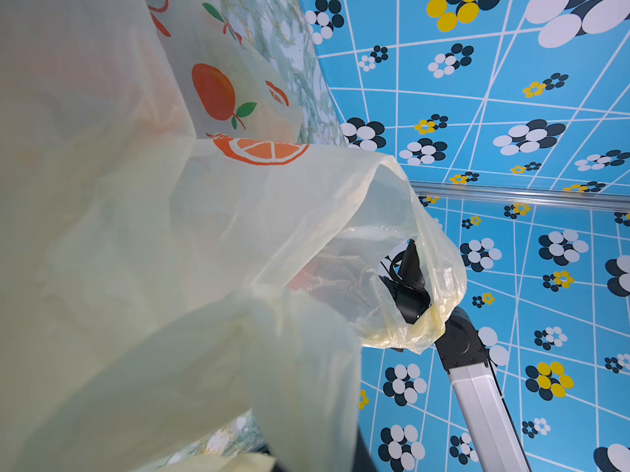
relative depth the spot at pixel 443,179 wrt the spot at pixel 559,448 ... 24 cm
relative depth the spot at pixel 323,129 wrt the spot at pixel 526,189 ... -19 cm
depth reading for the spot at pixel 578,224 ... 75 cm
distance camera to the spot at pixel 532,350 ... 70 cm
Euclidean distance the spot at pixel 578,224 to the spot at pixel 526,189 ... 16 cm
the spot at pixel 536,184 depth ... 76 cm
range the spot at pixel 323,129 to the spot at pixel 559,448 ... 89 cm
